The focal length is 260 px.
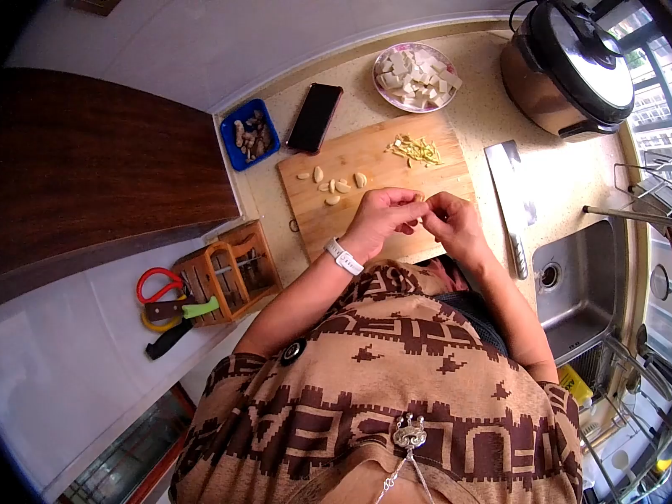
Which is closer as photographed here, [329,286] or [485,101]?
[329,286]

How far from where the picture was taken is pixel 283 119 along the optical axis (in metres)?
0.536

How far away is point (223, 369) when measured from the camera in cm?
26.9

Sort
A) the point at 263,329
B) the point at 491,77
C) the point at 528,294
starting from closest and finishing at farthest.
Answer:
the point at 263,329 < the point at 491,77 < the point at 528,294

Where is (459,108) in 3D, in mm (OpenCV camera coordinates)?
(262, -313, 452)

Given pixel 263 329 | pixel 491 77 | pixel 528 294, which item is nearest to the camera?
pixel 263 329

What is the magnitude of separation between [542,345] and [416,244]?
33.3 cm

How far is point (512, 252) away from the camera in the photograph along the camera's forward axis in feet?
1.548

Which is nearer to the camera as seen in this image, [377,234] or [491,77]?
[377,234]

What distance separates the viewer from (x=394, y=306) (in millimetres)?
327

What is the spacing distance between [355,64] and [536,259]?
0.842 m

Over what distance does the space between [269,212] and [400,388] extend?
1.622ft

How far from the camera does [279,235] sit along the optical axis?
599 millimetres

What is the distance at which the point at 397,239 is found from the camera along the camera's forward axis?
1.755ft

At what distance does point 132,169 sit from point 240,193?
0.899 ft

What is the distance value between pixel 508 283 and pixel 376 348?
0.218m

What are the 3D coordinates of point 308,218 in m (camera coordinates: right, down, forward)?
(-0.058, -0.071, 0.552)

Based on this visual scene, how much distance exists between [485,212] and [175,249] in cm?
69.1

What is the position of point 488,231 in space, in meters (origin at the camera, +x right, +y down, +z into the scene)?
(0.331, -0.046, 0.494)

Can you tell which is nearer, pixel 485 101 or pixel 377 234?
pixel 377 234

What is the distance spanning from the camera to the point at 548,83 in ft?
0.951

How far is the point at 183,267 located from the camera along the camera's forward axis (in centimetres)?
41.9

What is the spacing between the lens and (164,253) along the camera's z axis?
0.475m
